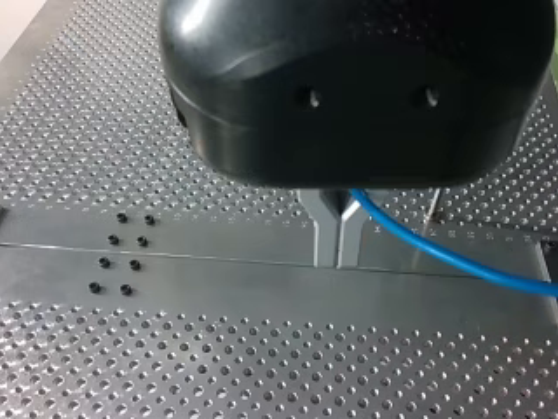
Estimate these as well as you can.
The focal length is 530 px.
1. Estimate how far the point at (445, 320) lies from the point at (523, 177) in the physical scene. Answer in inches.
9.3 inches.
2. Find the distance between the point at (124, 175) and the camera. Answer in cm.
62.7 centimeters.
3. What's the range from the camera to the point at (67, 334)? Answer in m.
0.488 meters.
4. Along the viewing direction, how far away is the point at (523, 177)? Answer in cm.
62.3 centimeters.
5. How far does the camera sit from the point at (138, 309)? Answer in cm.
50.4 centimeters.
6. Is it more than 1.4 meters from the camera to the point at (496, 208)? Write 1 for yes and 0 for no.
0
